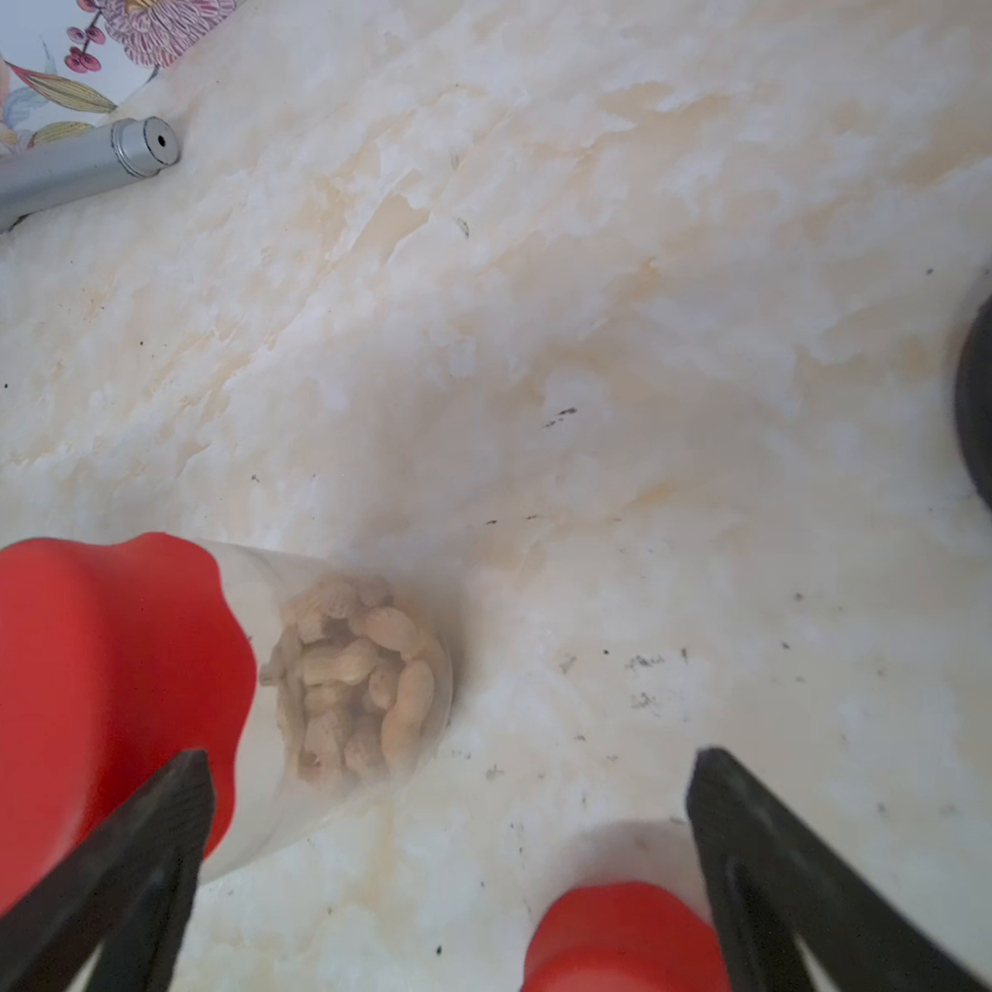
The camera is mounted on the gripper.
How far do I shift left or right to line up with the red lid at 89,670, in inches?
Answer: left by 2.4
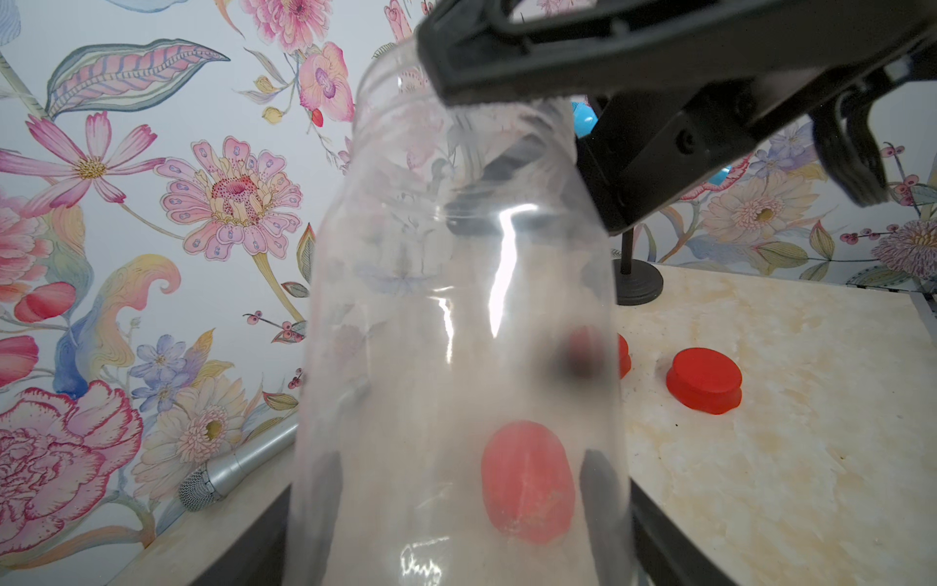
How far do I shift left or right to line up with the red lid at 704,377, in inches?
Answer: right by 10.7
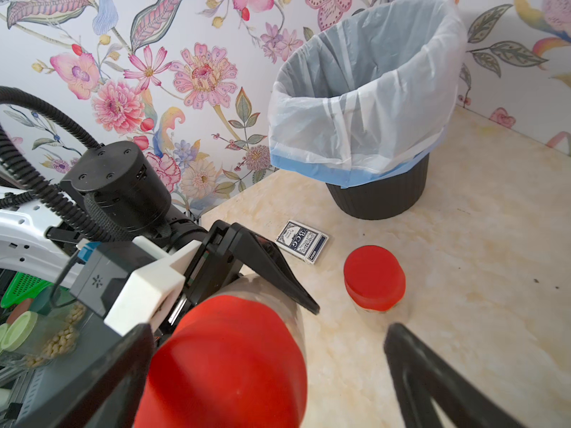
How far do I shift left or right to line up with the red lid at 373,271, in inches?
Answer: right by 4.9
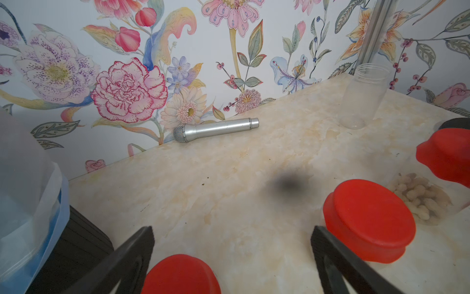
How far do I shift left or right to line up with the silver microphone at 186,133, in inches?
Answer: left by 4.8
